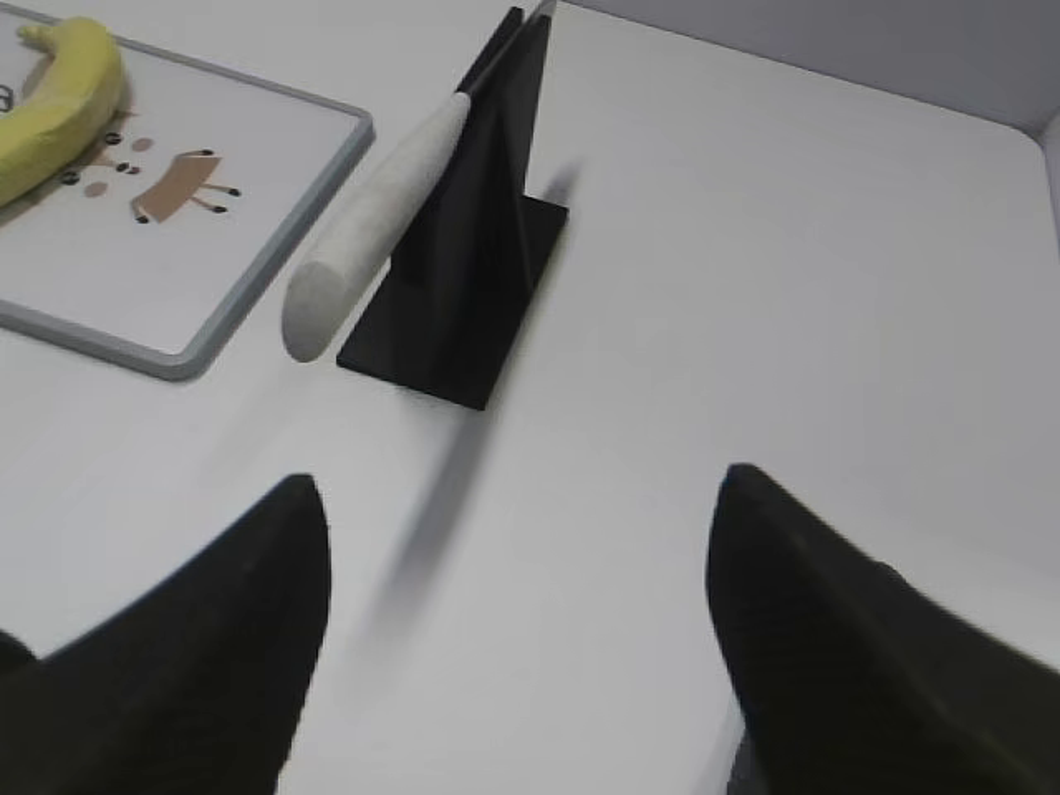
Operator: Estimate the handle seen at (328, 282)'s real width, not how big it looks in the image. (Unit: cm)
Robot: 2.0 cm.
Operator: How far is the handle seen at (328, 282) from the black stand seen at (436, 332)? (Unit: cm)
Robot: 13.6 cm.
Operator: which one is more distant the black stand seen at (436, 332) or the handle seen at (328, 282)
Robot: The black stand.
Operator: What's the camera depth reading for the board seen at (138, 257)? (Unit: cm)
Robot: 42.1 cm.
